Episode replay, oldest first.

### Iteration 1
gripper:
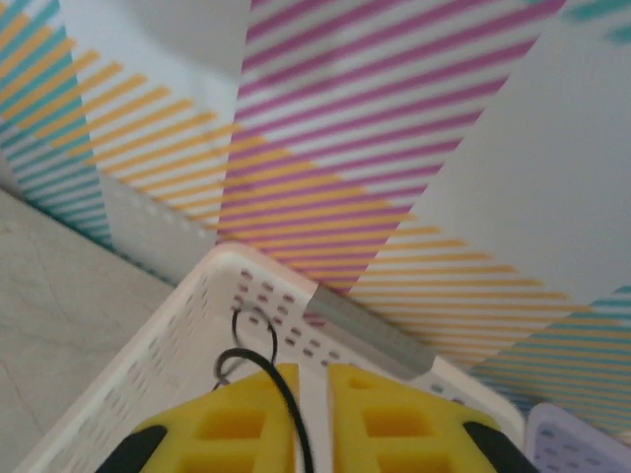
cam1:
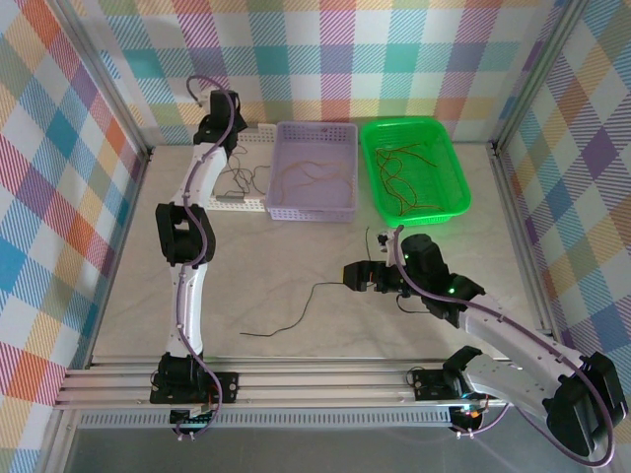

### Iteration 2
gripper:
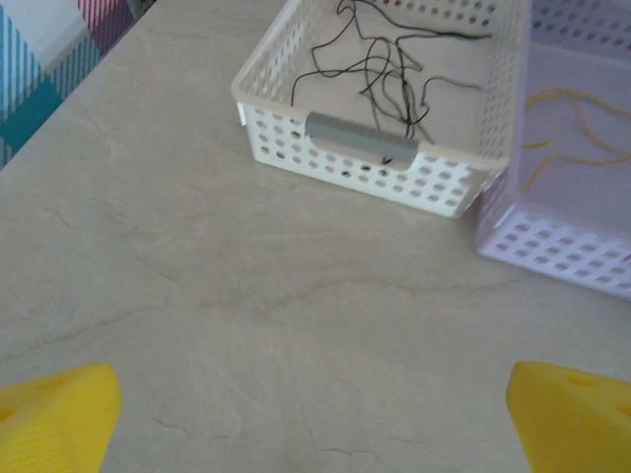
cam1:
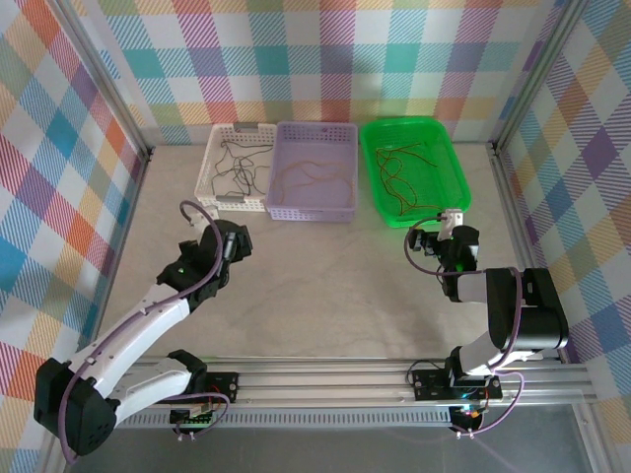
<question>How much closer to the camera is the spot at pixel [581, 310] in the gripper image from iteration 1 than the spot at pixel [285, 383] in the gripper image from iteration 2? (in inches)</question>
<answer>3.6 inches</answer>
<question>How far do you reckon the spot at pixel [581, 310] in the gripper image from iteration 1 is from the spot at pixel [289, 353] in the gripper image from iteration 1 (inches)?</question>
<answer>7.1 inches</answer>
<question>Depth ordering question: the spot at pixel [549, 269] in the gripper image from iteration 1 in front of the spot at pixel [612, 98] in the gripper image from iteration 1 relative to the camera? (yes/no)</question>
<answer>no</answer>
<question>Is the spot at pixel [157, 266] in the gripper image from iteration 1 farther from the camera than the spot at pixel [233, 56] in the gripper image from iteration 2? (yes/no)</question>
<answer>no</answer>
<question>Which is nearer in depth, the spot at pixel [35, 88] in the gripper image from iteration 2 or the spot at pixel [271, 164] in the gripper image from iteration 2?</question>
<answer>the spot at pixel [271, 164] in the gripper image from iteration 2</answer>
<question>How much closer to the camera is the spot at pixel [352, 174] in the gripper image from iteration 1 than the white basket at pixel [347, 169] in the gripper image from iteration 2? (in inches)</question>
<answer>5.9 inches</answer>
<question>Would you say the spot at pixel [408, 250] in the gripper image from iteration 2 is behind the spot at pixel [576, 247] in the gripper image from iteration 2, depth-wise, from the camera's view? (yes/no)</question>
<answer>yes</answer>
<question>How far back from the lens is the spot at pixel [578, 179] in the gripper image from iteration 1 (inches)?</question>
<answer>5.1 inches</answer>
